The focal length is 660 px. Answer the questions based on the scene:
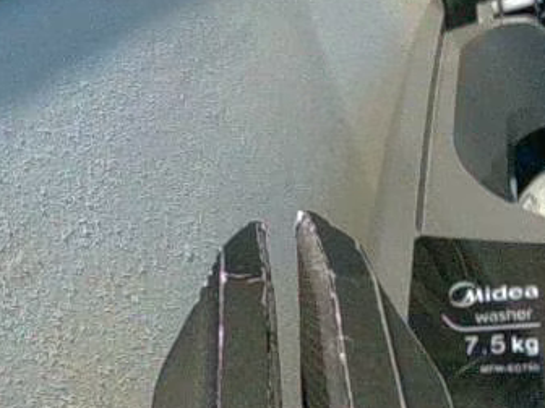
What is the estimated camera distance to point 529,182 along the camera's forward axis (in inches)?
20.81

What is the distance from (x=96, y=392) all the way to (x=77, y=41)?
200 mm

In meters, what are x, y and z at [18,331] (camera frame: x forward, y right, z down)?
(0.303, -0.119, 0.060)

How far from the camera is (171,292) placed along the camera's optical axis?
16.13 inches

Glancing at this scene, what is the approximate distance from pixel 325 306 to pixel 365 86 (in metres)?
0.721

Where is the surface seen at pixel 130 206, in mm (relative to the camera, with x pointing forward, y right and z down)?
(389, -85, 1)

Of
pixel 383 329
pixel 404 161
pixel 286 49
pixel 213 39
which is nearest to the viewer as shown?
pixel 383 329

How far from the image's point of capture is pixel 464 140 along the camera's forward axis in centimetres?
39.7

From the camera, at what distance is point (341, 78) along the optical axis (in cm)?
78.3

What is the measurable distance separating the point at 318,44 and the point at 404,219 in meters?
0.458

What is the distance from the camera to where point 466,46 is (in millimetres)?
481

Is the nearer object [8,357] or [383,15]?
[8,357]

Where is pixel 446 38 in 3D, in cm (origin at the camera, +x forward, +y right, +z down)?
(50.0, 12.9, -12.5)

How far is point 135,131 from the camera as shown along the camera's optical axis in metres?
0.408

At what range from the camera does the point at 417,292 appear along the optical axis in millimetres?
287

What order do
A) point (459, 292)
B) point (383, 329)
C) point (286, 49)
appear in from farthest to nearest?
point (286, 49) → point (459, 292) → point (383, 329)

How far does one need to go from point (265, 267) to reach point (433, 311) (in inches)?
7.79

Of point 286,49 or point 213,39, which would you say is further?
point 286,49

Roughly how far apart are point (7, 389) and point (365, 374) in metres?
0.261

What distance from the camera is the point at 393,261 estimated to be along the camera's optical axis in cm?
30.9

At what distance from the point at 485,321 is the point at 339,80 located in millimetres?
553

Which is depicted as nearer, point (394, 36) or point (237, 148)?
point (237, 148)

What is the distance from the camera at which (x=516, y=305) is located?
26.3cm
